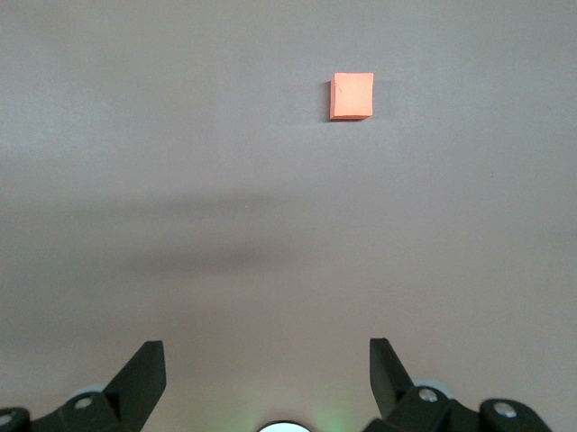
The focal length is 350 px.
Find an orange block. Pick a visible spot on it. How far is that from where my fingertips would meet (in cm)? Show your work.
Where the fingertips would meet: at (267, 344), depth ≈ 16.4 cm
Orange block: at (352, 96), depth ≈ 53.9 cm
Forward = object depth - fingertip depth = 53.9 - 16.4 = 37.5 cm
Right of the fingertips ≈ 10.6 cm
Down from the fingertips ≈ -24.7 cm
Straight-line distance = √(forward² + right² + down²) = √(37.5² + 10.6² + (-24.7)²) = 46.1 cm
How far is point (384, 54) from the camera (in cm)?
56.4
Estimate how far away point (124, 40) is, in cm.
56.4
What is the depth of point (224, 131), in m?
0.59
